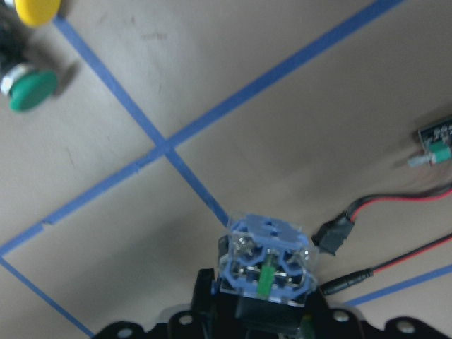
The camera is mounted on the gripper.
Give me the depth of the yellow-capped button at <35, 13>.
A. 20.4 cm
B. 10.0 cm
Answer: A
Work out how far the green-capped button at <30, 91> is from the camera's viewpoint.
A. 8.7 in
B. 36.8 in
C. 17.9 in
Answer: A
